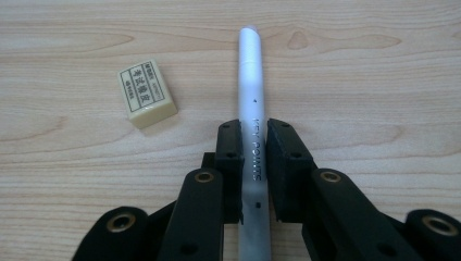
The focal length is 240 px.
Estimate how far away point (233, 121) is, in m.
0.097
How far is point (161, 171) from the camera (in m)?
0.114
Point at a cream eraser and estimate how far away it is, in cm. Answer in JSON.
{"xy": [149, 103], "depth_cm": 11.6}
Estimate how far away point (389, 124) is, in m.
0.115
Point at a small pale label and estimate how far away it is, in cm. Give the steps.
Pixel: (139, 79)
Edge pixels: (125, 91), (158, 80)
Apparent size = √((158 - 125)² + (91 - 80)²) = 35 px
Actual size ≈ 1.8 cm
Distance = focal length × actual size / apparent size = 240 × 1.8 / 35 = 12.3 cm
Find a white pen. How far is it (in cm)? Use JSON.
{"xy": [253, 230], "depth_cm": 8.0}
